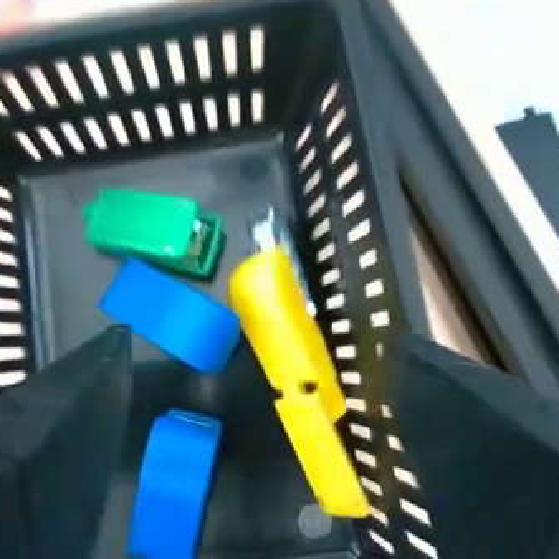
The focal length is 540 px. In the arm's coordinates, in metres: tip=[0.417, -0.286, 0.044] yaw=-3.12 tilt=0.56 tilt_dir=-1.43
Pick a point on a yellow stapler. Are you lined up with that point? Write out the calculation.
Yellow stapler: at (295, 376)
Where the gripper would land: (262, 354)
Error right in the picture ≈ 0.008 m
Error up in the picture ≈ -0.005 m
Picture right, in the arm's axes = (cos(yaw), sin(yaw)) = (cos(-3.12), sin(-3.12)) = (-1.000, -0.022)
Picture up, in the arm's axes = (-sin(yaw), cos(yaw)) = (0.022, -1.000)
Move = error right × picture right + error up × picture up = 0.008 × (-1.000, -0.022) + (-0.005) × (0.022, -1.000) = (-0.008, 0.005) m
Target = tip + move = (0.417, -0.286) + (-0.008, 0.005) = (0.409, -0.281) m
Distance to move = √((-0.008)² + 0.005²) = 0.009 m
Lined up (within 0.02 m)? 0.009 < 0.02, so yes
